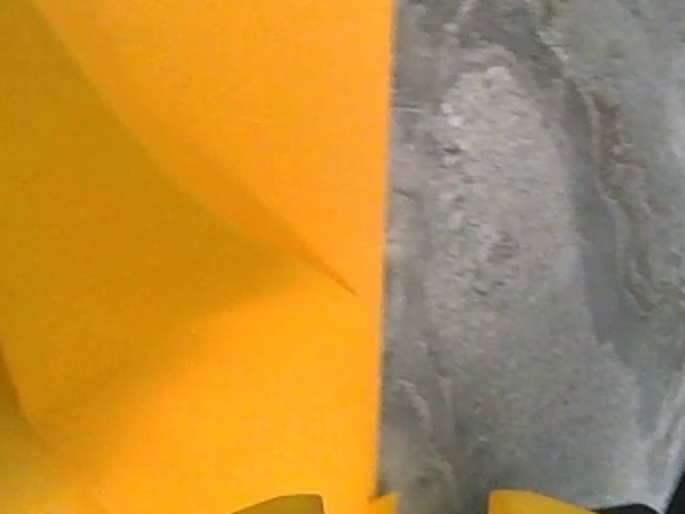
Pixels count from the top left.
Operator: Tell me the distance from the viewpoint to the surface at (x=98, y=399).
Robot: ~0.101 meters
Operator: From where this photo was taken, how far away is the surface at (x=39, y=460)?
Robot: ~0.101 meters
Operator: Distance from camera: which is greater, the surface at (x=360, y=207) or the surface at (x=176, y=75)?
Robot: the surface at (x=360, y=207)
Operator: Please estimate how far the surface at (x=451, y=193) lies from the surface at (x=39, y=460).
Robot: ~0.084 meters
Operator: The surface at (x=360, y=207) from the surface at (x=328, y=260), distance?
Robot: ~0.011 meters
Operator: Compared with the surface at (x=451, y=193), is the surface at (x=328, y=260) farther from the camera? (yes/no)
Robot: no
